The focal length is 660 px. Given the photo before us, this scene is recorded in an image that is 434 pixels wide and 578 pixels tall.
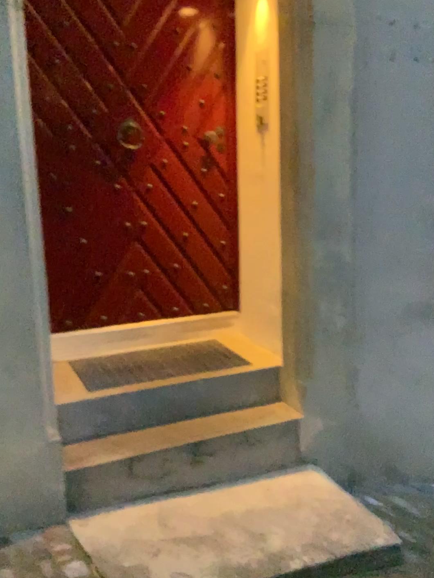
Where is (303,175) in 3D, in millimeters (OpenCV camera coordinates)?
(378, -493, 2847)

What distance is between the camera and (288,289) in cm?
295

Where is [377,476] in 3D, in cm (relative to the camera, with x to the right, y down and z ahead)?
(79, 92, 323)

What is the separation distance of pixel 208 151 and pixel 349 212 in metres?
0.97

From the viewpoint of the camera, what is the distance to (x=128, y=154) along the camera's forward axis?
11.1 ft

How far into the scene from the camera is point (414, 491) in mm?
3242

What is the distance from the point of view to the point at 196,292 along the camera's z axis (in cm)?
365

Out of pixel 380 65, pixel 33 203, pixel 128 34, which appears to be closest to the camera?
pixel 33 203

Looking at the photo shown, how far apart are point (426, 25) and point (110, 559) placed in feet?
8.55

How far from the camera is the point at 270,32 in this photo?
2991 mm

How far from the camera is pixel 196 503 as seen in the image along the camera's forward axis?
8.81 feet

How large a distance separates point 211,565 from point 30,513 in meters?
0.71

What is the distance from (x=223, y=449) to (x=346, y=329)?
0.79m

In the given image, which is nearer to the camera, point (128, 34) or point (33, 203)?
point (33, 203)

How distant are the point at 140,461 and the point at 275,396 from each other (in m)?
0.71

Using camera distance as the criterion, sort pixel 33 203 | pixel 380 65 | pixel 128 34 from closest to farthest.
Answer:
pixel 33 203
pixel 380 65
pixel 128 34

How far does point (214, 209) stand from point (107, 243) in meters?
0.62

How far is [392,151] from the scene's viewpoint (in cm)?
299

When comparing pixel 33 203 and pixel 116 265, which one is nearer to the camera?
pixel 33 203

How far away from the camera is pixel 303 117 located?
280 cm

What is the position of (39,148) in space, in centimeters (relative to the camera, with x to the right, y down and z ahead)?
(-86, -68, 320)

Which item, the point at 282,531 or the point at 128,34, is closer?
the point at 282,531

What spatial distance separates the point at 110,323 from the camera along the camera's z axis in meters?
3.52
